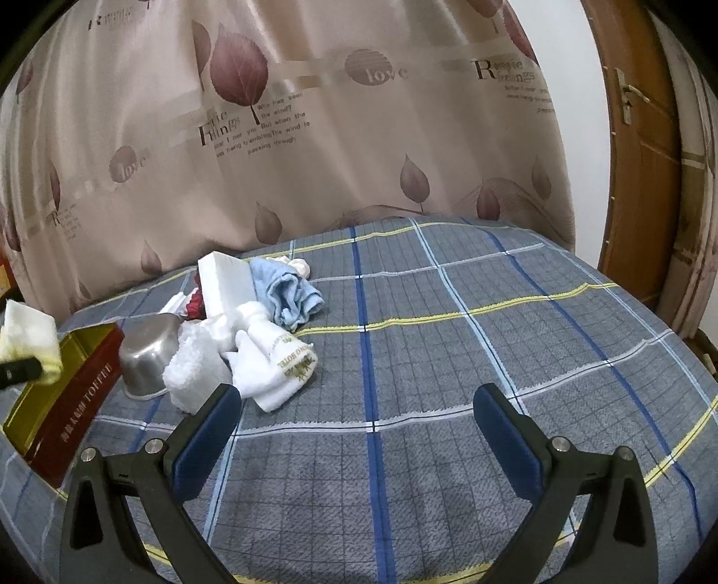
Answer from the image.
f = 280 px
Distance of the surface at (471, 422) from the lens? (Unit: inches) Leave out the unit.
6.3

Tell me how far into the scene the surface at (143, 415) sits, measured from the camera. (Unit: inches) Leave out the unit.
7.5

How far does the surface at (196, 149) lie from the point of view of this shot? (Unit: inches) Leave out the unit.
14.8

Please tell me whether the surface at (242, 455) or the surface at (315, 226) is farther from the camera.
surface at (315, 226)

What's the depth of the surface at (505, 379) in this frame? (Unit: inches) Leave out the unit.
7.2

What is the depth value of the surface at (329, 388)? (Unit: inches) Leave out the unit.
8.0

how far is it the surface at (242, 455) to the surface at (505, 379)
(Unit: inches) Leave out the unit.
7.8

